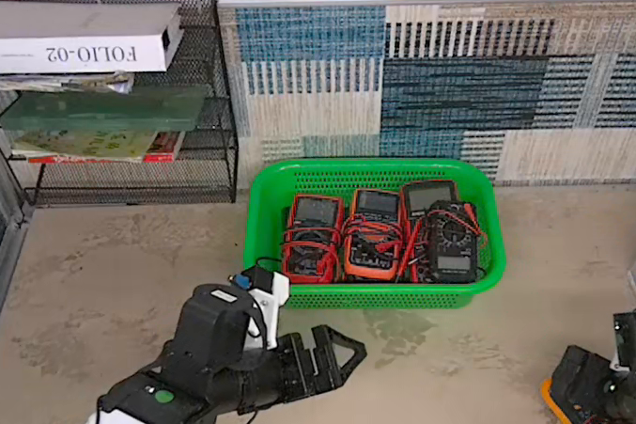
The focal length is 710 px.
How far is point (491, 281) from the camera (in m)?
0.995
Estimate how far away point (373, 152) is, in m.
1.212
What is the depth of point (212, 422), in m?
0.635
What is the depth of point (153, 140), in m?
1.043
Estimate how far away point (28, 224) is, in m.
1.229
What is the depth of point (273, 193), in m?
1.131
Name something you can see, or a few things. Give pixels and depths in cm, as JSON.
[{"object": "red multimeter tilted left", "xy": [315, 225], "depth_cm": 108.3}, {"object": "red ANENG multimeter", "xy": [423, 196], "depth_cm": 108.5}, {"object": "black wire shelf rack", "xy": [211, 161], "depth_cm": 103.4}, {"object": "green book on shelf", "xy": [69, 123], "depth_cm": 95.5}]
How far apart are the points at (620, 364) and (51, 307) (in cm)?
80.9
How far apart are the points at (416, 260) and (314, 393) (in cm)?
37.8
